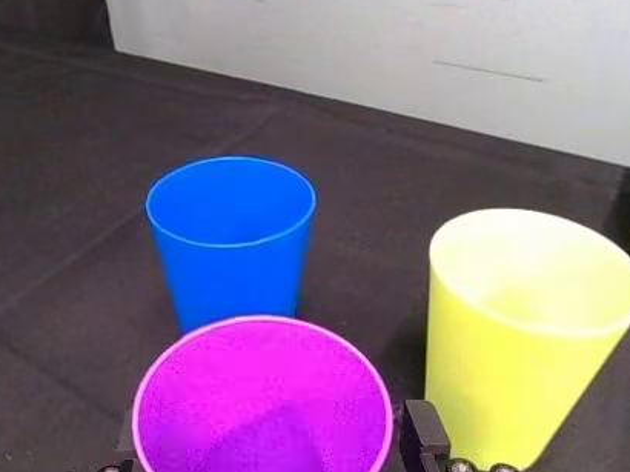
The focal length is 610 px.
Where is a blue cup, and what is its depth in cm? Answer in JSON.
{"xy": [229, 216], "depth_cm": 26.8}
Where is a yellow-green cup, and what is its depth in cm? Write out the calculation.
Position in the image: (537, 295)
Opposite edges: (531, 463), (540, 213)
Span in the image = sqrt((540 - 531)^2 + (463 - 213)^2) = 250 px
True span: about 9.0 cm
Distance from the camera = focal length * true span / span in the image = 610 * 9.0 / 250 = 22.0 cm
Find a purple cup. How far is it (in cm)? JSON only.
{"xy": [263, 412], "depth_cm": 18.3}
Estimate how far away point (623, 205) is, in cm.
36.3
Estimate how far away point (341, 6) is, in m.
0.741
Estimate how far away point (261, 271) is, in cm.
21.4
